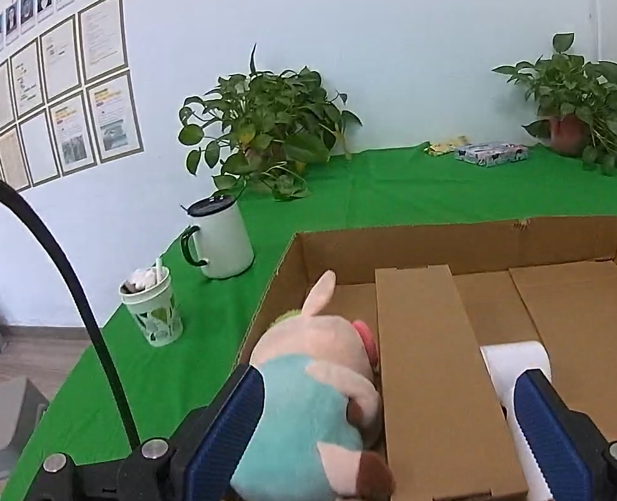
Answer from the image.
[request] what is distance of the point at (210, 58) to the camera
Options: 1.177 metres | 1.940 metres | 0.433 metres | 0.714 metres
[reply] 1.177 metres
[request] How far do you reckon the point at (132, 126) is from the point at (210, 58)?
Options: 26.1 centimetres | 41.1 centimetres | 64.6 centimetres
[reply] 41.1 centimetres
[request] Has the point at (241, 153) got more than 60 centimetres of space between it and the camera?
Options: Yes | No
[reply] Yes
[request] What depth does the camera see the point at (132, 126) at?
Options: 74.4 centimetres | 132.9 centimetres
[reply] 132.9 centimetres
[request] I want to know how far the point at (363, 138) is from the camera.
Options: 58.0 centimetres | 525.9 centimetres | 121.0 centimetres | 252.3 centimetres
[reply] 121.0 centimetres
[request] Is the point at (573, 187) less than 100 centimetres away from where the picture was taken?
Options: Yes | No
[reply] Yes
